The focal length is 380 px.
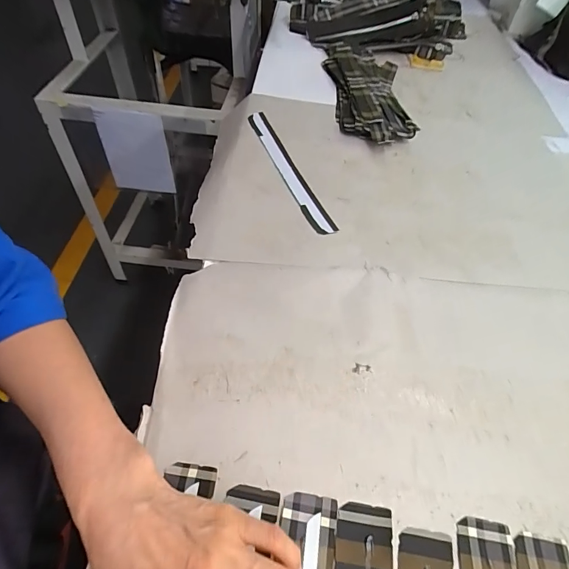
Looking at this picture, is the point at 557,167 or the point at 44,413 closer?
the point at 44,413

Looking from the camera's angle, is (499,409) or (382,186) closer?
(499,409)

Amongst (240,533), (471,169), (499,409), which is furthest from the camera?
(471,169)

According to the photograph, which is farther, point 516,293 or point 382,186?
point 382,186

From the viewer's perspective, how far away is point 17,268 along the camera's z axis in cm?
29.1

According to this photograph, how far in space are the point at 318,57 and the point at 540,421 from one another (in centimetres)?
74.9

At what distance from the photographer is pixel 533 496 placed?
30.5 cm

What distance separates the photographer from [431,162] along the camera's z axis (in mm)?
582

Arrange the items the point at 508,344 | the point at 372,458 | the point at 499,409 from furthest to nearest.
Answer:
1. the point at 508,344
2. the point at 499,409
3. the point at 372,458

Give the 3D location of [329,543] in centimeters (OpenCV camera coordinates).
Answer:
(3.3, 18.6, 27.2)

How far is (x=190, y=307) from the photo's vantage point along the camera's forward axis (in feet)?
1.240

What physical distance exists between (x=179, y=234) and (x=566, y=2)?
128.2cm

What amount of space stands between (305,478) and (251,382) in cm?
8.8

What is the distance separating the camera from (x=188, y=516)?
23.4 centimetres

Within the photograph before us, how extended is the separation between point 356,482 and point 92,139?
0.938 metres

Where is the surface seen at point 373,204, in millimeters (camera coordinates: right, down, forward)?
(118, -106, 504)

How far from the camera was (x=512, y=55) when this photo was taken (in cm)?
89.7

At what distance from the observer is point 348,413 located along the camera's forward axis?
12.93 inches

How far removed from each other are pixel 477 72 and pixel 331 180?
1.939 feet

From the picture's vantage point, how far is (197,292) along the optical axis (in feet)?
1.280

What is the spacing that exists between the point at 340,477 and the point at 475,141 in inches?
23.18

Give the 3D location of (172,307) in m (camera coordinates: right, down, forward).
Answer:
(-0.111, 0.023, 0.372)

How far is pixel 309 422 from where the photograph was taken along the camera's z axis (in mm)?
320
